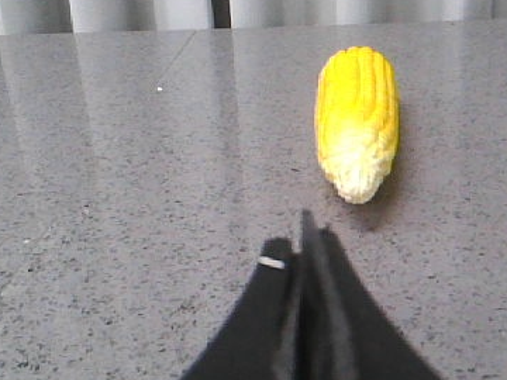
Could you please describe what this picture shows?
The picture shows a yellow object resembling an ear of corn with a pale end, lying on a speckled grey surface, with the dark tips of a gripper visible at the bottom.

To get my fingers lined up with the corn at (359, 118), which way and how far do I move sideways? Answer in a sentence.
For the fingers to line up with the corn at (359, 118), the hand should shift 3.2 centimeters right.

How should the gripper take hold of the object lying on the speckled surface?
It should close gently across the object's narrower width, near its middle.

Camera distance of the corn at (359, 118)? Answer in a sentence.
The range from the camera to the corn at (359, 118) is 36.8 centimeters.

